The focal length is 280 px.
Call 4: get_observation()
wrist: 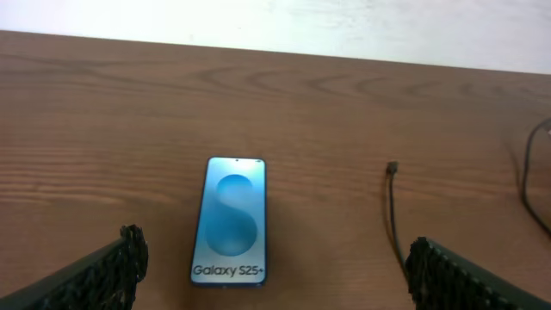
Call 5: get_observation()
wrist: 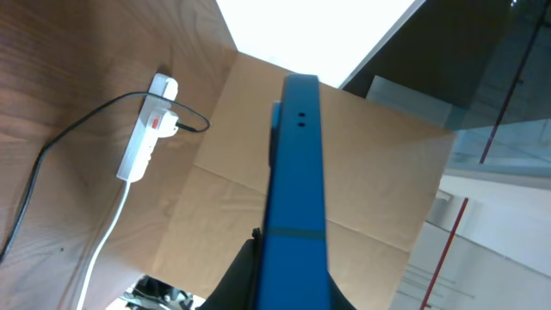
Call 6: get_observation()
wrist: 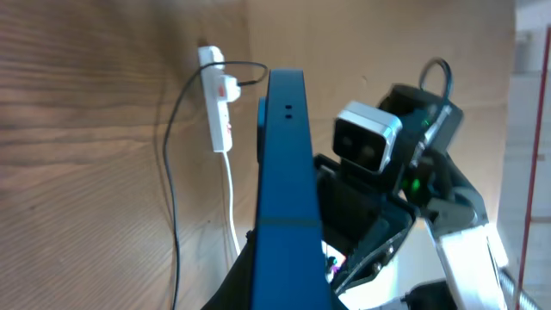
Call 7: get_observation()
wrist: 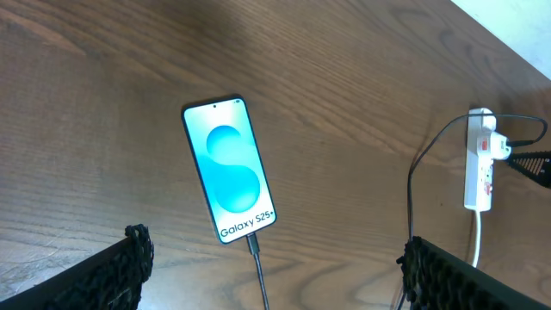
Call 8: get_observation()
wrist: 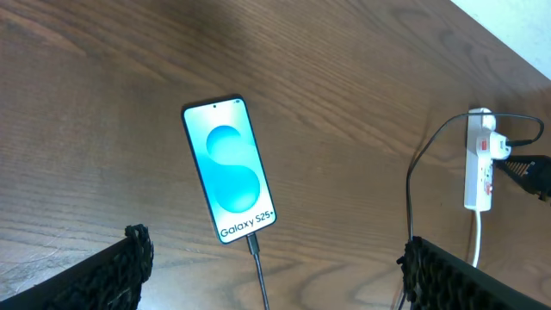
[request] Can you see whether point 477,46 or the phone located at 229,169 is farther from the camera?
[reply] Point 477,46
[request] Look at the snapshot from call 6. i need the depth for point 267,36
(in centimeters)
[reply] About 89.9 centimeters
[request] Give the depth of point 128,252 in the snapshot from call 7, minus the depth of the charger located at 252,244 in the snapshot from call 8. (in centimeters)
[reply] -24.2 centimeters
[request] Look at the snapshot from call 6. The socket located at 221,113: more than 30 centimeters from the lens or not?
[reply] Yes
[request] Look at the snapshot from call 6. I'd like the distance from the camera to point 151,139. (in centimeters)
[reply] About 36.4 centimeters
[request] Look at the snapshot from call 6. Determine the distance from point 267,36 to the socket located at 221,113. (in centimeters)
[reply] About 46.5 centimeters
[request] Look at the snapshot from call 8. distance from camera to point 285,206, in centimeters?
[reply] About 35.8 centimeters
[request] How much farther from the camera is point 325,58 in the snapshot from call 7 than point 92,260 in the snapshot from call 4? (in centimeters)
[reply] 32.8 centimeters
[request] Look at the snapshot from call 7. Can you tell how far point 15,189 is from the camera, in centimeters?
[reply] About 23.5 centimeters
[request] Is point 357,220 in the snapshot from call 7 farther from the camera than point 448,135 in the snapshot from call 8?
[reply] No
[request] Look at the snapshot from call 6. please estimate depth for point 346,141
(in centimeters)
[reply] About 21.1 centimeters
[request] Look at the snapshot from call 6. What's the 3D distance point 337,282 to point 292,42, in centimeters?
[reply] About 83.5 centimeters
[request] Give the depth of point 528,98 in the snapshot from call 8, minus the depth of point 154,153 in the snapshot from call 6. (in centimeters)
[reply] 34.1 centimeters
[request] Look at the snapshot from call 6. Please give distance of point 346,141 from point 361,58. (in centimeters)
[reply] About 73.4 centimeters
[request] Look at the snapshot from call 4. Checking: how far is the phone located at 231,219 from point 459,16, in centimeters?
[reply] About 58.5 centimeters
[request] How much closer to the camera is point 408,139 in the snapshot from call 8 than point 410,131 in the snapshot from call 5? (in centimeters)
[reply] 38.8 centimeters
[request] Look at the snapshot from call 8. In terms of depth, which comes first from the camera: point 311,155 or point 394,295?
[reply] Point 311,155
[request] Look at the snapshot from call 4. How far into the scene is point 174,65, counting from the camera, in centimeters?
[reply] About 48.5 centimeters
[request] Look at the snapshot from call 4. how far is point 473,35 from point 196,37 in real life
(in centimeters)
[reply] About 56.7 centimeters
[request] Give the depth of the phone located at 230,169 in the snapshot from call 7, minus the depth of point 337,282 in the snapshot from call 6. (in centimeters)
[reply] 13.9 centimeters
